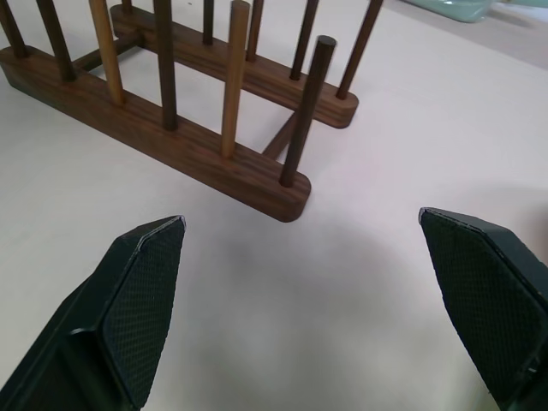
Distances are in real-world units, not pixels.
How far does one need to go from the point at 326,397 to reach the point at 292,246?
71mm

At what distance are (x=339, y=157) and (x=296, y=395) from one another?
0.497 ft

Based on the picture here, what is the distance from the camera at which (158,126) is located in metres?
0.198

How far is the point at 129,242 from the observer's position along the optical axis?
2.94 inches

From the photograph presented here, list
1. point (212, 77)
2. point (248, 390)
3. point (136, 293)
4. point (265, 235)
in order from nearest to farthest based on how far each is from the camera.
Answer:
point (136, 293)
point (248, 390)
point (265, 235)
point (212, 77)

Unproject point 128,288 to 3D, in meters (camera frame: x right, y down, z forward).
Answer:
(-0.028, 0.016, 0.066)

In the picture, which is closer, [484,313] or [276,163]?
[484,313]

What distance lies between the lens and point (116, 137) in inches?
8.16

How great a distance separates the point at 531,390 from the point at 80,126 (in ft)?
0.782

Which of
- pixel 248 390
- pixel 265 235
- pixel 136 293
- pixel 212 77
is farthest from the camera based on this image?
pixel 212 77

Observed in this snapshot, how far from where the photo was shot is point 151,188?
0.188 m

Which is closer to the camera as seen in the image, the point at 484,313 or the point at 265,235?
the point at 484,313

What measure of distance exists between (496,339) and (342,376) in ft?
0.270

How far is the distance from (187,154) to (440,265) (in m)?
0.142

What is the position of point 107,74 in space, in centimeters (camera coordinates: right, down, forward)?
(-9.2, -7.5, 19.1)

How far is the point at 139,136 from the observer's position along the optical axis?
19.7 centimetres

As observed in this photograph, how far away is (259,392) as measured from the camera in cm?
12.9

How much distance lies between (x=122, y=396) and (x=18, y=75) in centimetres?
23.3

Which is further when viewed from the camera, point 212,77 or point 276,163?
point 212,77

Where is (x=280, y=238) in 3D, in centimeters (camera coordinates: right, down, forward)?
(0.6, 1.8, 17.9)

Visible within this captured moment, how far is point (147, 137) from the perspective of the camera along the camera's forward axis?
0.195m

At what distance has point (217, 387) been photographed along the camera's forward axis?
0.413 feet

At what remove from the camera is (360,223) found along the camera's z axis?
0.192 metres
